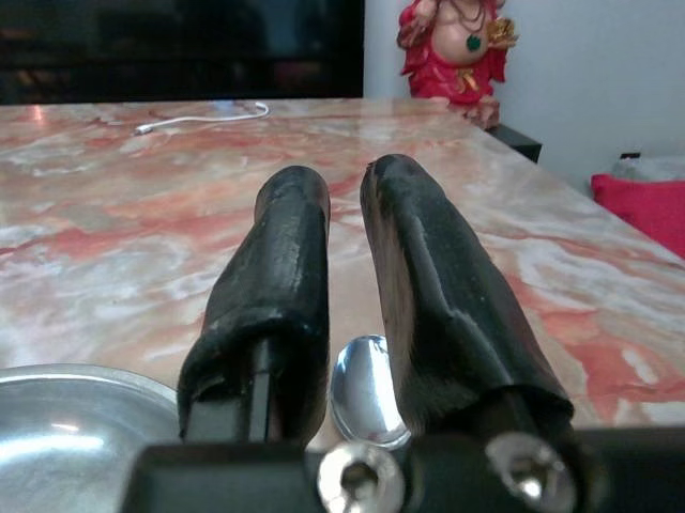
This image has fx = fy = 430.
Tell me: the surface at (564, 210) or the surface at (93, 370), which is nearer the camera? The surface at (93, 370) is in front.
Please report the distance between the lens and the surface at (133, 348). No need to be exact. It's about 25 cm away.
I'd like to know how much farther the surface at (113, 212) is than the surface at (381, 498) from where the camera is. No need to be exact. Approximately 35 cm.
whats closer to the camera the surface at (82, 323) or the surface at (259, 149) The nearer one is the surface at (82, 323).
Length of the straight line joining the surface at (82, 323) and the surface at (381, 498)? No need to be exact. They're about 27 cm apart.
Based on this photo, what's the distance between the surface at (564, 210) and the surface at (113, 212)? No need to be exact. ~44 cm
